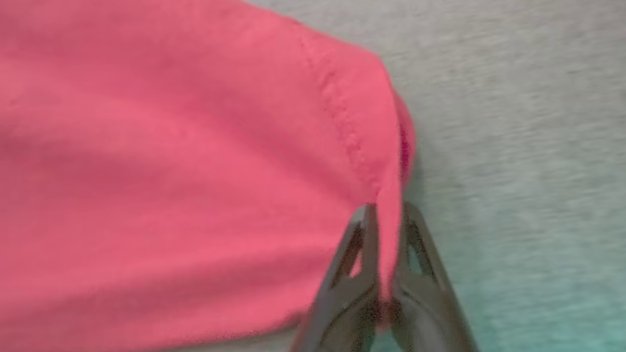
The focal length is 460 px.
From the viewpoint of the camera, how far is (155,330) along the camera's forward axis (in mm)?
109

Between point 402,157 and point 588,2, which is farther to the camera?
point 588,2

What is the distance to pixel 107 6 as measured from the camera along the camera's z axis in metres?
0.163

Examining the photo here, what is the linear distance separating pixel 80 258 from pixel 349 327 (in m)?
0.084

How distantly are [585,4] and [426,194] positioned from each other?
87 millimetres

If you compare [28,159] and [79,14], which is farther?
[79,14]

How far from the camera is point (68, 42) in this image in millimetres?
167

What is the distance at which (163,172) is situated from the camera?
130 mm

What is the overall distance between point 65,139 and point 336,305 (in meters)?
0.105

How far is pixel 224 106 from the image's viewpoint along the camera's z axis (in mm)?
136

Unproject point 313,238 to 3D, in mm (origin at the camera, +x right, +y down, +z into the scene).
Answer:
(0, 15, 107)

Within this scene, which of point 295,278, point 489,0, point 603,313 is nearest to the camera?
point 603,313

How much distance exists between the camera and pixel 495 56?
13.0 cm

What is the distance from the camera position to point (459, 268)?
0.311 feet

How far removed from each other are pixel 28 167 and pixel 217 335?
0.082 m

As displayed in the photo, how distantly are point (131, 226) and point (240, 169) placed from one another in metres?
0.032

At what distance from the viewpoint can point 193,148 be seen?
0.132 meters

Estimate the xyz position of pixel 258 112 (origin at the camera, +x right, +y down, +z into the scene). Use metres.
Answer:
(-0.015, -0.017, 0.129)

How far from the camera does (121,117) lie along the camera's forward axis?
14.5 cm

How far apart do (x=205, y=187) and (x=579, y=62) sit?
0.355 ft

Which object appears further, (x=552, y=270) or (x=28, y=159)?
(x=28, y=159)

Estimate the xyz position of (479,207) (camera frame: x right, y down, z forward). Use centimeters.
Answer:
(3.8, 0.7, 10.2)

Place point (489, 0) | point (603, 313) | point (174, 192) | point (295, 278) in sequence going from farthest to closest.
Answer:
point (489, 0), point (174, 192), point (295, 278), point (603, 313)
